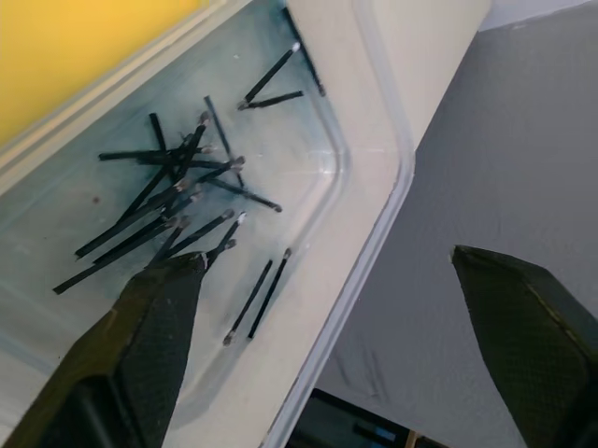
Estimate the distance from the camera to the point at 164,207.
a: 12.8 inches
b: 1.4 inches
c: 6.2 inches
d: 3.0 inches

c

Which is nearer in depth, the point at 505,197 or the point at 78,62?
a: the point at 78,62
b: the point at 505,197

a

Work out how far the point at 62,206 is from the camera's viewpoint.
a: 1.2 inches
b: 2.5 inches
c: 5.3 inches
d: 0.6 inches

c

